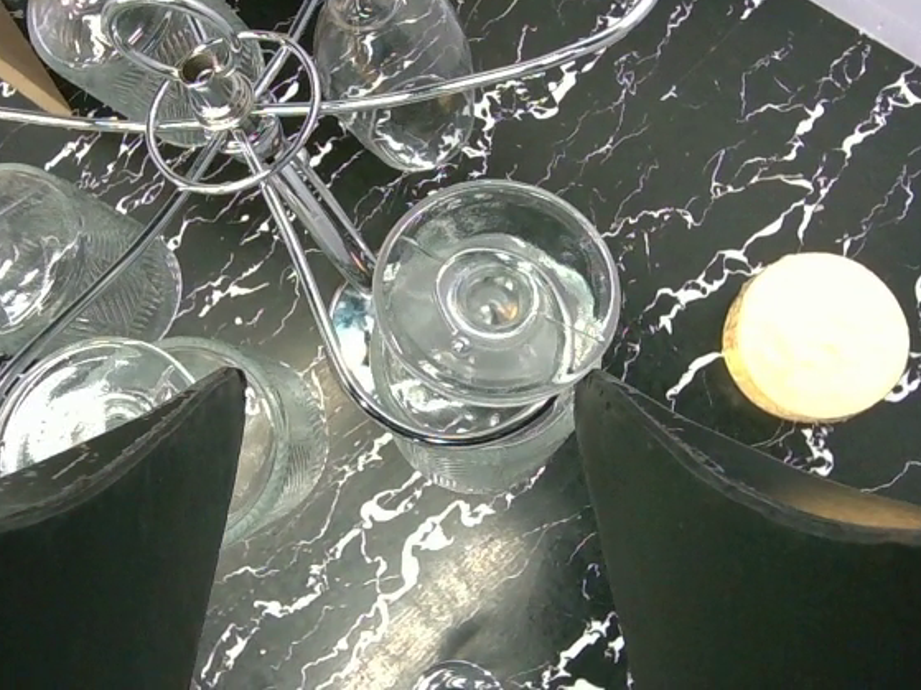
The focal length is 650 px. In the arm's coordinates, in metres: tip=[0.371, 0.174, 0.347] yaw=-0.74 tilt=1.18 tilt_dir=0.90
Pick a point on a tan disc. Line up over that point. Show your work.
Tan disc: pixel (816, 331)
Spot straight below the gripper: (410, 385)
Offset right in the picture: about 0.209 m
Offset up in the picture: about 0.077 m
Picture right, in the arm's axes = (cos(yaw), sin(yaw)) = (cos(-0.74), sin(-0.74)) = (0.738, -0.674)
Picture up, in the arm's axes = (-sin(yaw), cos(yaw)) = (0.674, 0.738)
Move = offset right * picture right + offset up * picture up = 0.209 * (0.738, -0.674) + 0.077 * (0.674, 0.738) = (0.206, -0.084) m
Target = tip + move = (0.371, 0.174) + (0.206, -0.084) = (0.577, 0.090) m
Distance to move = sqrt(0.206^2 + (-0.084)^2) = 0.222 m
Already lined up (within 0.02 m)? 0.222 >= 0.02, so no
